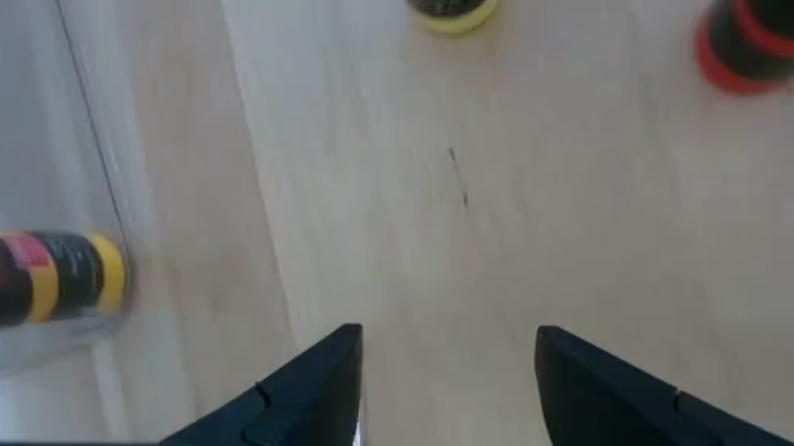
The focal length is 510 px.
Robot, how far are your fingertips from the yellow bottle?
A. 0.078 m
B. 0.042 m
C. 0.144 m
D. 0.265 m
C. 0.144 m
